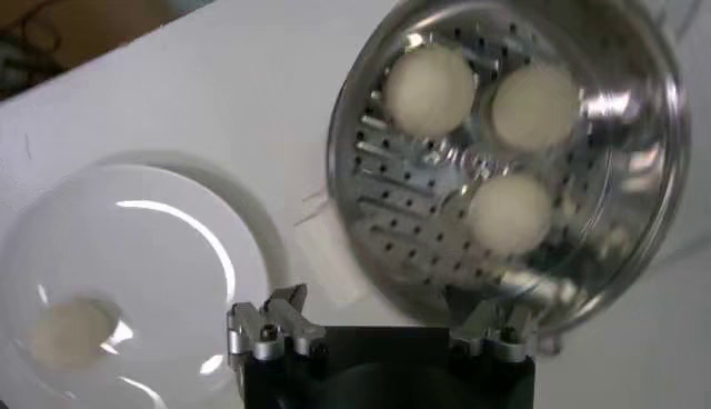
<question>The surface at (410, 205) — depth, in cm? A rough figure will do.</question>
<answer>Roughly 35 cm.</answer>
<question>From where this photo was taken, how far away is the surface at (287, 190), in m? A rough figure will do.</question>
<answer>Roughly 0.48 m.</answer>
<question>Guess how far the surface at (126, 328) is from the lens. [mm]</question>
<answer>Roughly 474 mm.</answer>
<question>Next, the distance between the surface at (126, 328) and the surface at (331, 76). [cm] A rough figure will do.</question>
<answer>Roughly 42 cm.</answer>
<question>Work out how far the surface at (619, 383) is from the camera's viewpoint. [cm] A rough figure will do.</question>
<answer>Roughly 52 cm.</answer>
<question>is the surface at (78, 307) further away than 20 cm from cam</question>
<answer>Yes.</answer>
